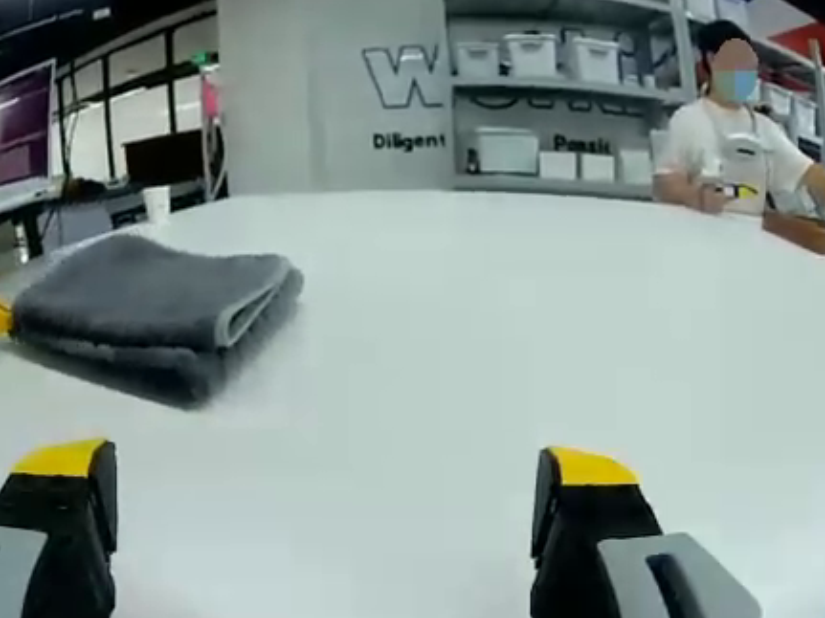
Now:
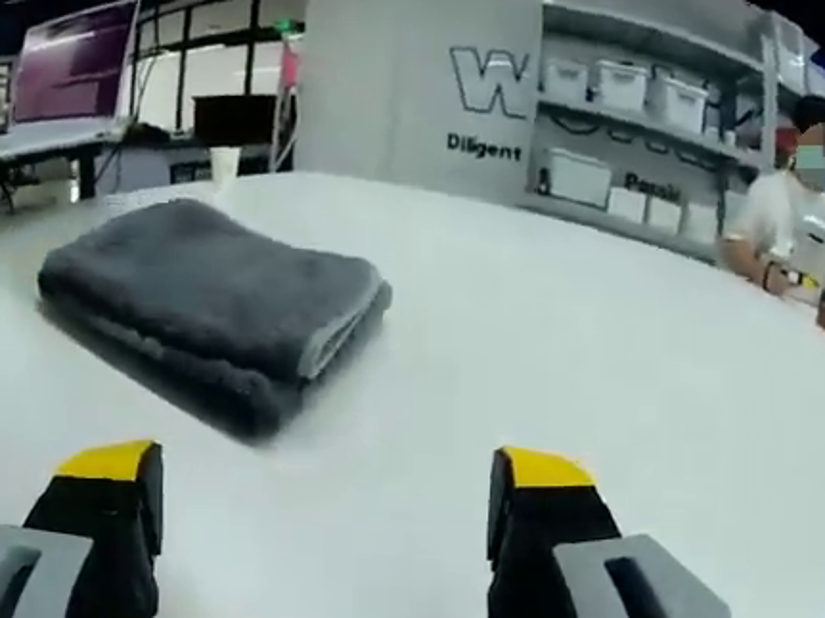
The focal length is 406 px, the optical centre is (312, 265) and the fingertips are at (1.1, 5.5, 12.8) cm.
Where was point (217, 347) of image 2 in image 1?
[153, 338]
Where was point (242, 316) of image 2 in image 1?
[170, 311]
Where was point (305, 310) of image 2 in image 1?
[221, 297]
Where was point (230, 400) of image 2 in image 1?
[167, 377]
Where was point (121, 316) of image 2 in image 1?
[77, 334]
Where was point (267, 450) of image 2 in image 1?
[201, 412]
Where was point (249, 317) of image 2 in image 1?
[176, 311]
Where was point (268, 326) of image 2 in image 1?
[191, 313]
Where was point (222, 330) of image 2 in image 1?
[155, 323]
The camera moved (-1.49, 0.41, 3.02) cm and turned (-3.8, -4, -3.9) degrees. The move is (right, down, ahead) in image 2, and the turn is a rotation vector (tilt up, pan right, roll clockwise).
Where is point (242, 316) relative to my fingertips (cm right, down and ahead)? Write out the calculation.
In image 1: (170, 311)
Lens distortion: too large to triangulate
Estimated depth ≈ 21.7 cm
Right of the camera = (x - centre x) · depth / focal length = (242 - 312) · 21.7 / 406 = -3.7 cm
Down from the camera = (y - centre y) · depth / focal length = (316 - 265) · 21.7 / 406 = 2.7 cm
From the fingertips = (right, down, depth) - fingertips = (-3.7, 2.7, 21.7) - (1.1, 5.5, 12.8) = (-4.8, -2.8, 8.9) cm
Would closing now pinch that exact spot? no
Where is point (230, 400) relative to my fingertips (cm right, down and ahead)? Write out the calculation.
In image 1: (167, 377)
Lens distortion: too large to triangulate
Estimated depth ≈ 18.8 cm
Right of the camera ≈ -4.0 cm
Down from the camera ≈ 6.7 cm
From the fingertips = (right, down, depth) - fingertips = (-4.0, 6.7, 18.8) - (1.1, 5.5, 12.8) = (-5.1, 1.2, 6.0) cm
Would closing now pinch that exact spot? no
